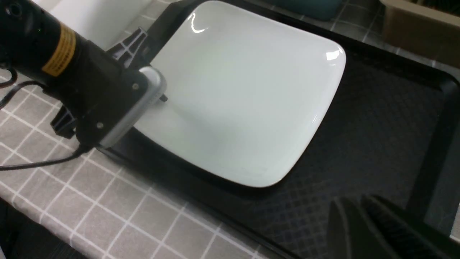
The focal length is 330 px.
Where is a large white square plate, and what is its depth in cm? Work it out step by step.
Pixel: (251, 70)
Edges: (154, 59), (318, 126)
Size in pixels = sqrt((318 - 154)**2 + (126 - 59)**2) = 177 px
Physical size ~ 24.6 cm
Depth = focal length * physical size / size in pixels = 330 * 24.6 / 177 = 45.9 cm
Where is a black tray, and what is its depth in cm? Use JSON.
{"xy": [382, 150], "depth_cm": 39.0}
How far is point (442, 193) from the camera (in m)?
0.339
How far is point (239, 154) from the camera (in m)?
0.401
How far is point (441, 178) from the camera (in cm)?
34.5
